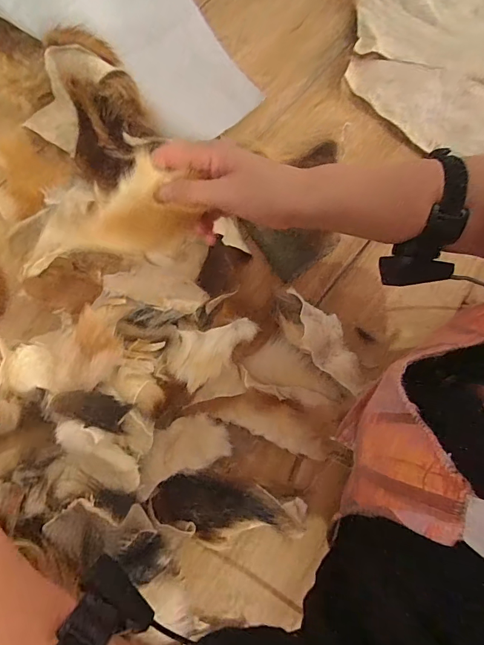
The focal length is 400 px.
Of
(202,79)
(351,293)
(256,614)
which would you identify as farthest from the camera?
(202,79)

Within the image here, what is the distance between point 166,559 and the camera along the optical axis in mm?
428

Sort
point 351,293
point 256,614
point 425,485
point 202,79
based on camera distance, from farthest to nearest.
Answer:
point 202,79
point 351,293
point 256,614
point 425,485

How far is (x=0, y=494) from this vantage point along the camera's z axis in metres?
0.41

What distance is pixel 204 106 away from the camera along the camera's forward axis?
0.60 meters

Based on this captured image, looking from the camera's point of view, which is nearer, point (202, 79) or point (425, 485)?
point (425, 485)

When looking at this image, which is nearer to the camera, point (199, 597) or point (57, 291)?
point (199, 597)

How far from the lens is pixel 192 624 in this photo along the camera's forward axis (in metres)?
0.42

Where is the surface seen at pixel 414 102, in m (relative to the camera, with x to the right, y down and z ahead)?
(0.254, -0.323, 0.592)

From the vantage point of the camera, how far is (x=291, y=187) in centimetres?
34.1

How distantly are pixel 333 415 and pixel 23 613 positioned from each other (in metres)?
0.34

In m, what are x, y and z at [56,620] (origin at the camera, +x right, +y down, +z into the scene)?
(-0.139, 0.223, 0.301)

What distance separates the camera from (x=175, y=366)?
1.499 ft

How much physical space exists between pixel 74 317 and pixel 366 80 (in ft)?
1.75

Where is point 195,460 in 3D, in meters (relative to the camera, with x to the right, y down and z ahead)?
(-0.052, 0.154, 0.449)

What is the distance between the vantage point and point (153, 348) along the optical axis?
0.47 meters

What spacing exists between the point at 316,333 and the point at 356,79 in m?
0.40

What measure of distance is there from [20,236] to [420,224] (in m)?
0.46

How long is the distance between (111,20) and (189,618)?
0.73 metres

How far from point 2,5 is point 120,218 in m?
0.43

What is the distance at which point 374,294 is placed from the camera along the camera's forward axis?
53.1 centimetres

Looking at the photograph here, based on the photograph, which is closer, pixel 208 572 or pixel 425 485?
pixel 425 485

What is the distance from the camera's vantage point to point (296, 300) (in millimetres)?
487
